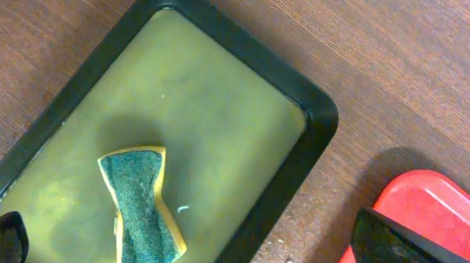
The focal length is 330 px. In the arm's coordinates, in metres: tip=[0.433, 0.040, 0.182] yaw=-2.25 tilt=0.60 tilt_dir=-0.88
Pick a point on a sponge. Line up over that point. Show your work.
Sponge: at (141, 208)
Where the gripper would land: (161, 183)
Error right in the picture ≈ -0.015 m
Error up in the picture ≈ -0.018 m
Picture right, in the arm's axes = (cos(yaw), sin(yaw)) = (cos(-2.25), sin(-2.25)) = (-0.628, -0.778)
Picture up, in the arm's axes = (-sin(yaw), cos(yaw)) = (0.778, -0.628)
Move = error right × picture right + error up × picture up = -0.015 × (-0.628, -0.778) + (-0.018) × (0.778, -0.628) = (-0.005, 0.023) m
Target = tip + move = (0.433, 0.040) + (-0.005, 0.023) = (0.428, 0.063) m
Length of the move = √((-0.005)² + 0.023²) = 0.024 m
Lined up before the move (within 0.02 m)? 0.024 ≥ 0.02, so no
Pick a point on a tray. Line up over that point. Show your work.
Tray: at (222, 92)
Where the gripper would land: (161, 183)
Error right in the picture ≈ 0.054 m
Error up in the picture ≈ 0.078 m
Picture right, in the arm's axes = (cos(yaw), sin(yaw)) = (cos(-2.25), sin(-2.25)) = (-0.628, -0.778)
Picture up, in the arm's axes = (-sin(yaw), cos(yaw)) = (0.778, -0.628)
Move = error right × picture right + error up × picture up = 0.054 × (-0.628, -0.778) + 0.078 × (0.778, -0.628) = (0.027, -0.091) m
Target = tip + move = (0.433, 0.040) + (0.027, -0.091) = (0.460, -0.051) m
Length of the move = √(0.027² + (-0.091)²) = 0.095 m
Lined up before the move (within 0.02 m)? 0.095 ≥ 0.02, so no
